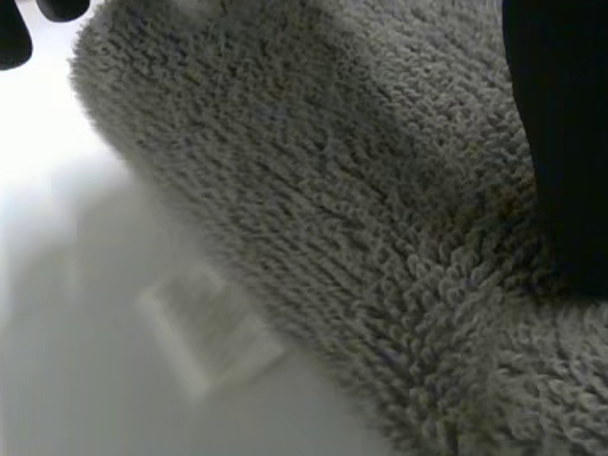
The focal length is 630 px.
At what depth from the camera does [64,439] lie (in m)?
0.210

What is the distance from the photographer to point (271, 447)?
0.201 meters

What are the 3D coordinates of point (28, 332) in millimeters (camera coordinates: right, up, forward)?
(-112, -42, 248)

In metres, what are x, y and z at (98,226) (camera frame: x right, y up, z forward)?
(-0.098, 0.001, 0.293)

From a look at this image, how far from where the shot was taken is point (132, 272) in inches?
10.49

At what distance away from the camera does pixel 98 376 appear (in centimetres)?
22.8

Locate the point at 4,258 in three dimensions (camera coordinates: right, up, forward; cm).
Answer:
(-14.0, -1.4, 28.4)

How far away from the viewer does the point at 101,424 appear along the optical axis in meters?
0.213

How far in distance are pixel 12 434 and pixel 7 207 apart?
0.141m

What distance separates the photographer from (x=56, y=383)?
0.227 meters

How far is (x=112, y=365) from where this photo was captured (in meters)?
0.231

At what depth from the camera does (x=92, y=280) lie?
0.266 metres

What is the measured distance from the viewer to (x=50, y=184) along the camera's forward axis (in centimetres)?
32.5
